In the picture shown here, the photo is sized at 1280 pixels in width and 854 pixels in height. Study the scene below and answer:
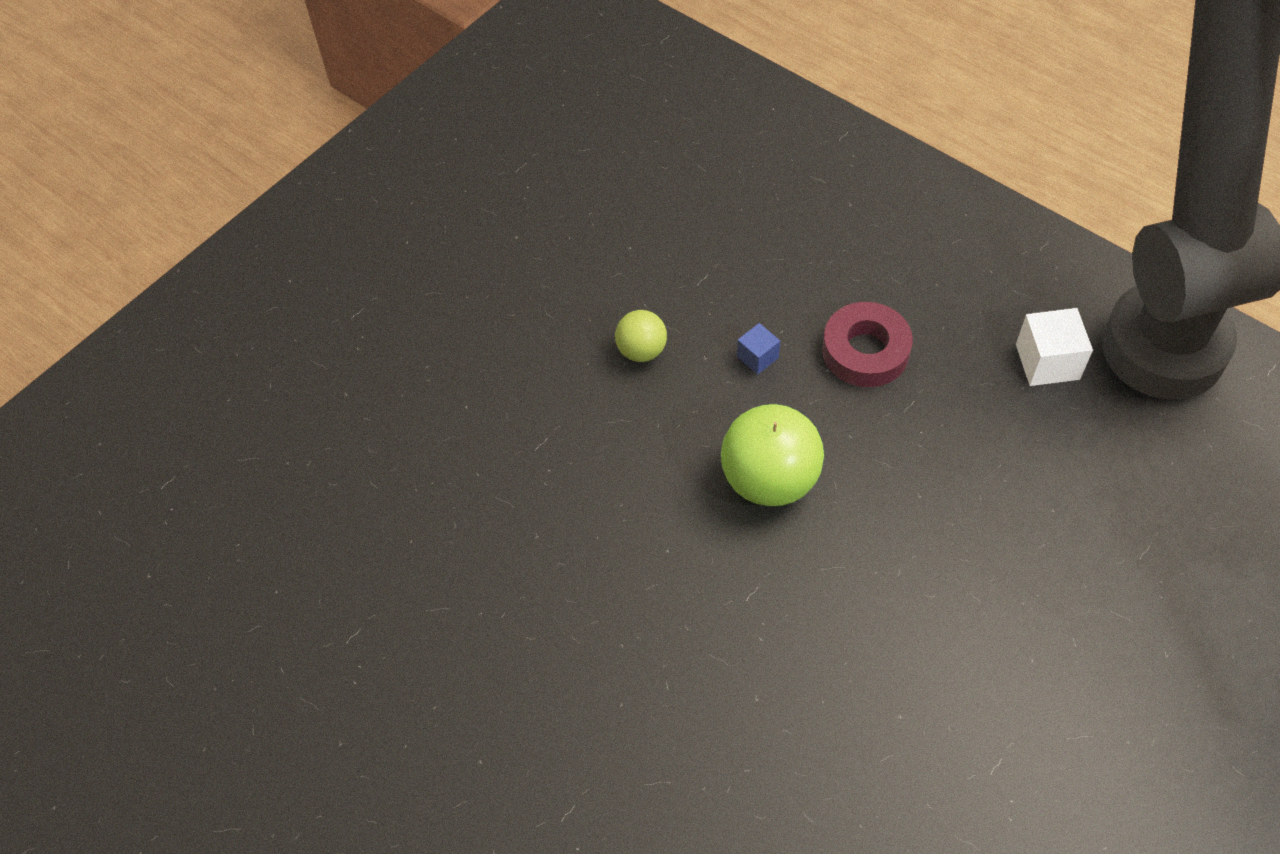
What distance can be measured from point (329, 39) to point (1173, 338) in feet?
5.67

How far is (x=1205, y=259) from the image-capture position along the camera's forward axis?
929 mm

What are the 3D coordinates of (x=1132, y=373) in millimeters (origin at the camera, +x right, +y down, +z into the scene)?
(369, -40, 1028)

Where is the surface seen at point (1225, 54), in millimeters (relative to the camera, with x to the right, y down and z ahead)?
(364, -232, 854)

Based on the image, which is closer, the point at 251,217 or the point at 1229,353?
the point at 1229,353

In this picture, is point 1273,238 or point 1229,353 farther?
point 1229,353

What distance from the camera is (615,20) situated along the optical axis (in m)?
1.27

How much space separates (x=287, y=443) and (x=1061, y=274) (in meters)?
0.62

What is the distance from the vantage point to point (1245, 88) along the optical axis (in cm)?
86.2

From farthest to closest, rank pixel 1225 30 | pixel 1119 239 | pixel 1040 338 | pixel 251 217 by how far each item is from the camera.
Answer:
pixel 1119 239
pixel 251 217
pixel 1040 338
pixel 1225 30

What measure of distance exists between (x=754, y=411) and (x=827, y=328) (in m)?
0.12

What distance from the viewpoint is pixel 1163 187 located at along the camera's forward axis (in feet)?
7.50

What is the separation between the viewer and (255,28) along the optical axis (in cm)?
255.7

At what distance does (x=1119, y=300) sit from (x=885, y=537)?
0.27 m

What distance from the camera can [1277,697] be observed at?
0.91 metres

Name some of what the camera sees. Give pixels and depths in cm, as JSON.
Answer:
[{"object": "ball", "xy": [640, 336], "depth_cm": 103.9}]

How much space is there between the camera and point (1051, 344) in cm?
101.9

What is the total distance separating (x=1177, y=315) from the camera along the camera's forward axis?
94.8 centimetres
